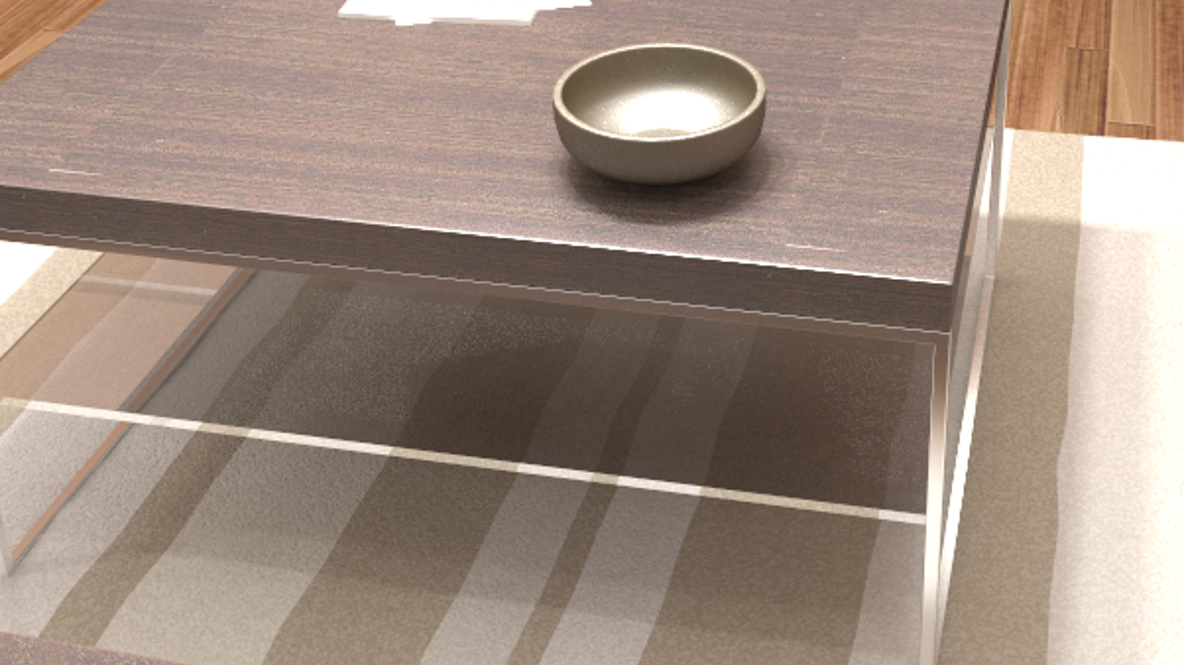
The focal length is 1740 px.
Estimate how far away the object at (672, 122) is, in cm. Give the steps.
Opposite edges: (553, 112), (765, 112)
True span ~ 22.0 cm
Span in pixels = 765 - 553 = 212 px
Distance from the camera = focal length * true span / span in pixels = 1740 * 22.0 / 212 = 180.6 cm
